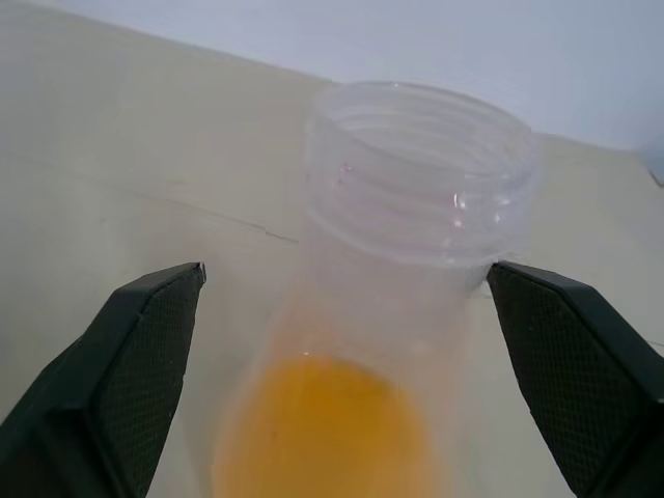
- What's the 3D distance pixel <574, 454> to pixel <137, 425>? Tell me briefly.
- The distance is about 2.9 inches.
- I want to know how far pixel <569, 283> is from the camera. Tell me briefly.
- I'd say 3.1 inches.
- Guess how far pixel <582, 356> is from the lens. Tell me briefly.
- Roughly 2.6 inches.
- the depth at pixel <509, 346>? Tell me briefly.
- Maybe 3.7 inches.
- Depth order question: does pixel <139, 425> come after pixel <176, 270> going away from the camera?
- no
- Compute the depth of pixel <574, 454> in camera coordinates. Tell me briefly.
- The depth is 2.7 inches.
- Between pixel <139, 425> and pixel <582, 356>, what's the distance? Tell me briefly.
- Around 2.9 inches.
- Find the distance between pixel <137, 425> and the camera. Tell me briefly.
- Roughly 2.5 inches from the viewpoint.
